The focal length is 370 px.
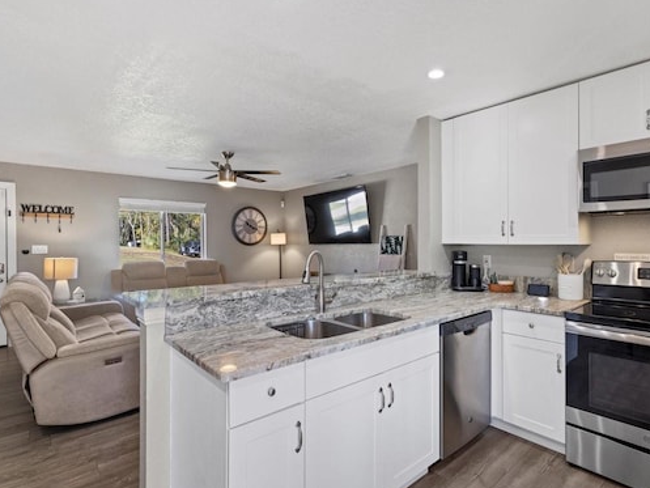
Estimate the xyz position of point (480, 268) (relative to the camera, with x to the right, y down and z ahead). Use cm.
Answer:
(141, 22, 330)

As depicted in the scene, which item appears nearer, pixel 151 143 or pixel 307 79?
pixel 307 79

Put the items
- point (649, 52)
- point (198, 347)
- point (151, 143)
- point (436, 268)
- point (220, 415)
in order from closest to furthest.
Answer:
point (220, 415) < point (198, 347) < point (649, 52) < point (436, 268) < point (151, 143)

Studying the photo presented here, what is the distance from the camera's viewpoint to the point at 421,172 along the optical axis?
328cm

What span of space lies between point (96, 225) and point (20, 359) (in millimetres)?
3373

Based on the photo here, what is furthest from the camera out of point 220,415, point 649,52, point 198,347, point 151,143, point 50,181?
point 50,181

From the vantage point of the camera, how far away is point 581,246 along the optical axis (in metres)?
2.74

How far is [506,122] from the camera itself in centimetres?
283

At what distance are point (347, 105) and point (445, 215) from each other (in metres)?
1.26

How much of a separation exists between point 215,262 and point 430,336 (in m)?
5.18

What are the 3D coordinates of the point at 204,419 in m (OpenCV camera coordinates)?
(-0.47, 0.69, 1.51)

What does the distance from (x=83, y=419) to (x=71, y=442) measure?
0.74ft

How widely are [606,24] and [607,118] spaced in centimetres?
71

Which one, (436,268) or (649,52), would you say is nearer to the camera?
(649,52)

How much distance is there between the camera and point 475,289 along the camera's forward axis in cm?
316

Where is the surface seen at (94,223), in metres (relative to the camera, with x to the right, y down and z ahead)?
(-3.43, -0.32, 5.74)

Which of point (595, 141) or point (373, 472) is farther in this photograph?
point (595, 141)

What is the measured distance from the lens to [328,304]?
244 cm

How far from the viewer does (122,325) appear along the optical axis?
4.03 m

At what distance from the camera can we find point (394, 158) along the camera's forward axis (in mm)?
4845

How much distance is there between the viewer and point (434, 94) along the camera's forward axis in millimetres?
2732

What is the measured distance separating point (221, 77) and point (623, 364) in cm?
295

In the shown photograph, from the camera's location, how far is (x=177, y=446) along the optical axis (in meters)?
1.75
